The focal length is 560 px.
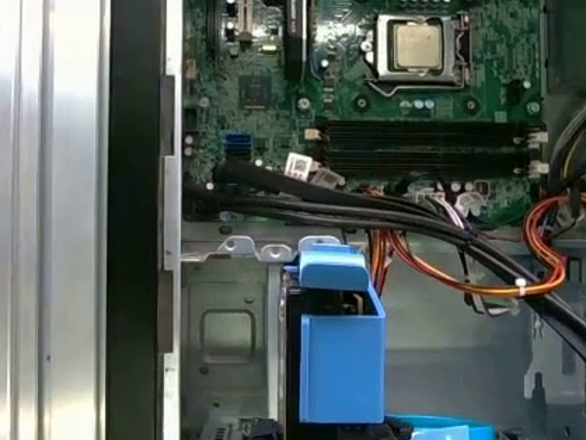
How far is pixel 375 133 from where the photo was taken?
369 mm

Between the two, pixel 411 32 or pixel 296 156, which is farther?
pixel 411 32

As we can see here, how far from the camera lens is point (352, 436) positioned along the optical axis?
0.132 meters

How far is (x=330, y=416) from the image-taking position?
0.128 metres

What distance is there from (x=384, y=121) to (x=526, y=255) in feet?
0.421

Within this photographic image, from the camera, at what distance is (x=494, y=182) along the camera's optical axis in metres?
0.378

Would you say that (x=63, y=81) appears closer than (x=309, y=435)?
No

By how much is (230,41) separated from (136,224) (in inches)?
8.05

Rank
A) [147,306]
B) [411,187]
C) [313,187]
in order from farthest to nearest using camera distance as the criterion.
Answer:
[411,187] > [313,187] > [147,306]

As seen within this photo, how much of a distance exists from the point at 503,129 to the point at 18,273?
13.58 inches

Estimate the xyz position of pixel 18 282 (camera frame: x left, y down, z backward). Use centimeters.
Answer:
(18.9, 4.3, -37.7)

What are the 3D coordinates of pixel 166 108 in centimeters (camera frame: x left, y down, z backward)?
(5.0, -4.4, -21.6)

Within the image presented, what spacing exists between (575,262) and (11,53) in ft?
1.313

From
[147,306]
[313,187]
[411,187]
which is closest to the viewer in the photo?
[147,306]

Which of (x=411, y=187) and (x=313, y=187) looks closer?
(x=313, y=187)

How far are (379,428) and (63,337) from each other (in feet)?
0.986

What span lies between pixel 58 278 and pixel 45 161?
81 millimetres

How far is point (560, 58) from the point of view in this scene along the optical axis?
1.240ft

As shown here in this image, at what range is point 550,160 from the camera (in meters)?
0.378

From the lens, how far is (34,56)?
383 mm

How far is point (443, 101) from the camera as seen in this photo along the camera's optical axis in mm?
378

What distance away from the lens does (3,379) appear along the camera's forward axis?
0.373 metres

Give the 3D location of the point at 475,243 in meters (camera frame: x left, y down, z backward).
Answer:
(-0.102, 0.013, -0.310)
